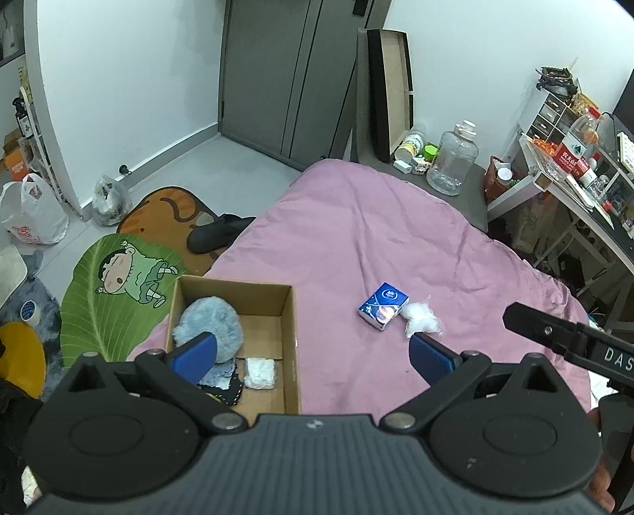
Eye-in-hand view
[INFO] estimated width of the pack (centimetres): 5.4
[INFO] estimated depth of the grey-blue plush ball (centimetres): 31.5
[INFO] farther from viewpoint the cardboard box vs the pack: pack
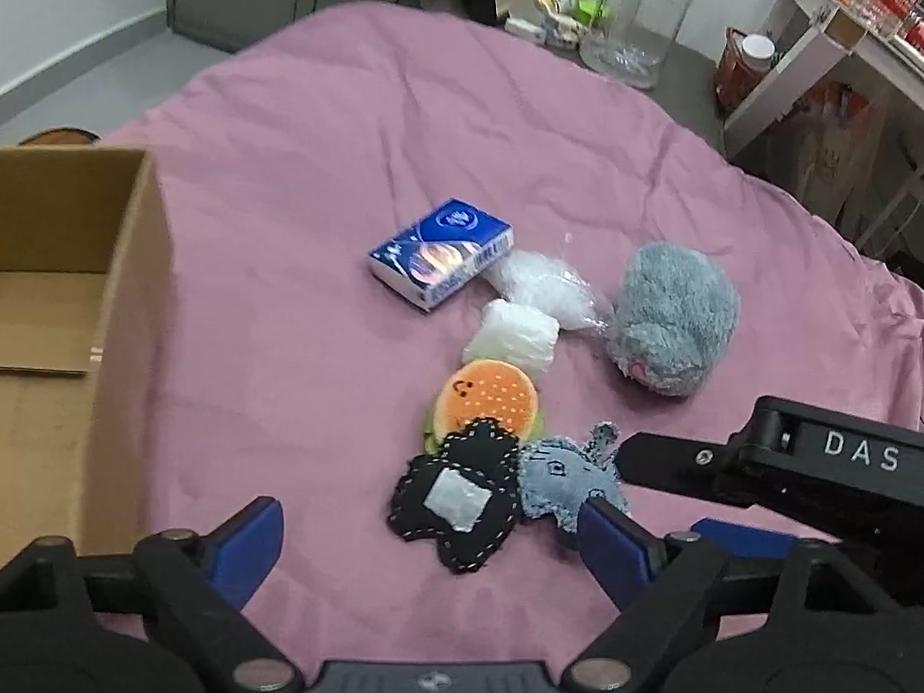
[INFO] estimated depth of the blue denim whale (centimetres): 26.0
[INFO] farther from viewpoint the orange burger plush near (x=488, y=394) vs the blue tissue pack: blue tissue pack
